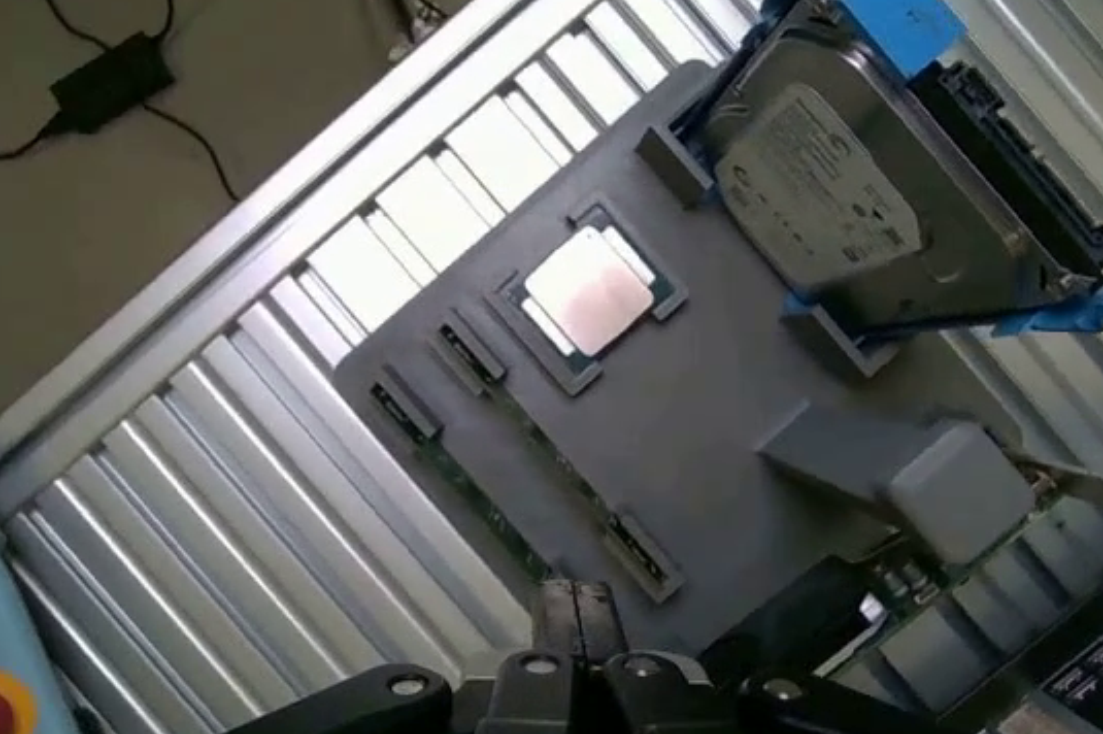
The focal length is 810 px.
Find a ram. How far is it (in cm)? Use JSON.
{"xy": [504, 508], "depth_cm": 34.6}
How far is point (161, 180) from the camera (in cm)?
120.1
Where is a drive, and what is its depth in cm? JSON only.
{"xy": [858, 203], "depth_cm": 24.1}
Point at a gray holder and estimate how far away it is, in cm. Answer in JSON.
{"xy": [714, 429], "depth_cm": 34.2}
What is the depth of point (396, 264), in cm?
35.1
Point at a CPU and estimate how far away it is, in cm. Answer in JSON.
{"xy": [588, 293], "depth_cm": 32.9}
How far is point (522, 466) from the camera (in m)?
0.345
